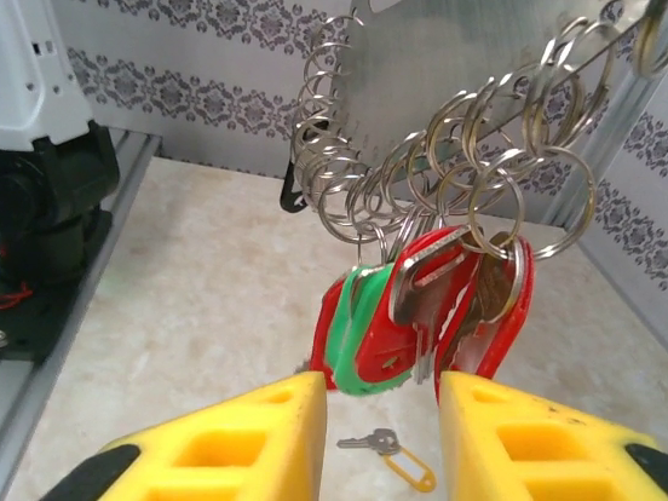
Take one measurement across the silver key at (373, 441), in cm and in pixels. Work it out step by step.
Real size ≈ 5.2 cm
Edge pixels: (339, 441), (398, 441)
Apparent size = 398 - 339 = 59 px
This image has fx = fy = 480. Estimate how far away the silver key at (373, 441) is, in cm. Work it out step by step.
Depth = focal length * real size / apparent size = 480 * 5.2 / 59 = 42.3 cm
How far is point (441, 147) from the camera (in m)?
0.107
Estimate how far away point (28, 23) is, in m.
0.317
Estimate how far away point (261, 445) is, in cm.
6.9
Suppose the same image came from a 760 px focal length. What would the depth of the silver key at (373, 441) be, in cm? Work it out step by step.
Depth = focal length * real size / apparent size = 760 * 5.2 / 59 = 67.0 cm
